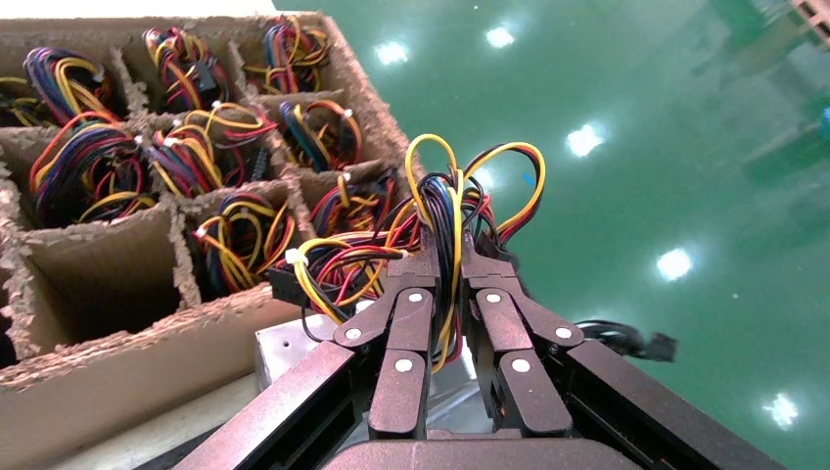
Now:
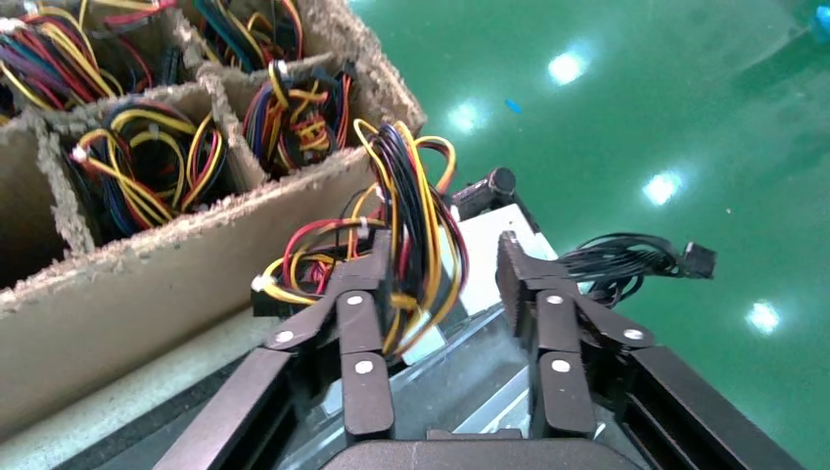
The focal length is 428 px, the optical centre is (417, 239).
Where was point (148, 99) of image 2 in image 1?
[245, 191]
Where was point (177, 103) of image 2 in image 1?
[265, 193]
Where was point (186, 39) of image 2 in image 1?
[275, 146]
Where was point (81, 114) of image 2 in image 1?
[200, 200]
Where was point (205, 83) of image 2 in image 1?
[286, 180]
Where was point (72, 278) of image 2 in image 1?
[192, 324]
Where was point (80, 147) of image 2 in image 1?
[202, 228]
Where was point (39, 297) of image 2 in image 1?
[170, 335]
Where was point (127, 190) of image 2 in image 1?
[225, 258]
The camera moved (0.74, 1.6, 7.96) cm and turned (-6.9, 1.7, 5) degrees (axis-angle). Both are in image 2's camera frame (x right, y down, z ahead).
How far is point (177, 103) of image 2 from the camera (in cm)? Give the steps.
Same point in image 1: (265, 193)
Lens distortion: small
Without the rotation = (265, 193) rotated by (6.9, -1.7, -5) degrees = (242, 154)
Disparity in x = 242 - 177 = 65 px
Pixels from centre = 242 - 417 = -175 px
Depth = (focal length * move right - pixels from centre * move ahead) / disparity = (428 * 0.74 - (-175) * 7.96) / 65 = (316.72 - (-1393)) / 65 = 1709.72 / 65 = 26.3 cm
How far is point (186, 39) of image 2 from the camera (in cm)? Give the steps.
Same point in image 1: (275, 146)
Lens distortion: small
Without the rotation = (275, 146) rotated by (6.9, -1.7, -5) degrees = (246, 103)
Disparity in y = 103 - 39 = 64 px
Pixels from centre = 103 - 239 = -136 px
Depth = (focal length * move down - pixels from centre * move ahead) / disparity = (428 * 1.6 - (-136) * 7.96) / 64 = (684.8 - (-1082.56)) / 64 = 1767.36 / 64 = 27.6 cm
